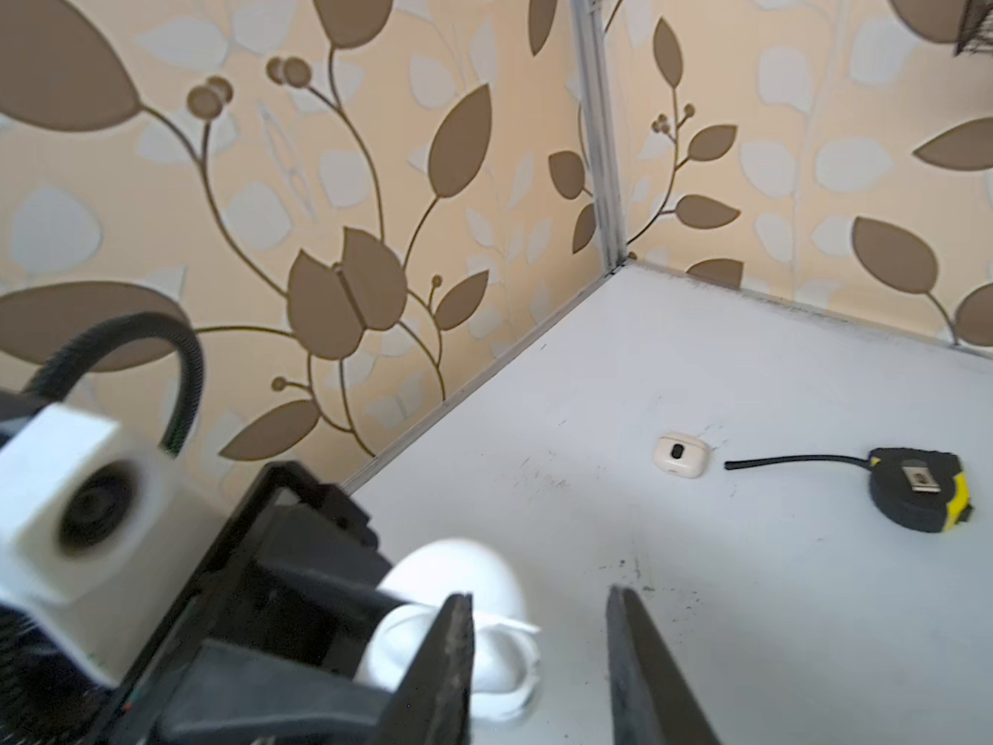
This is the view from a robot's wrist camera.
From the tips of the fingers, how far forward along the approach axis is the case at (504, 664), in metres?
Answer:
Approximately 0.020 metres
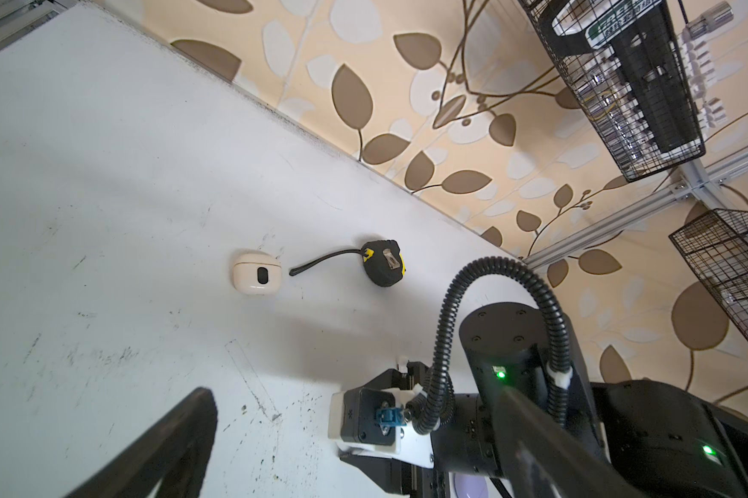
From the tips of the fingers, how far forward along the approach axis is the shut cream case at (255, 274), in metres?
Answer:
Approximately 0.206 metres
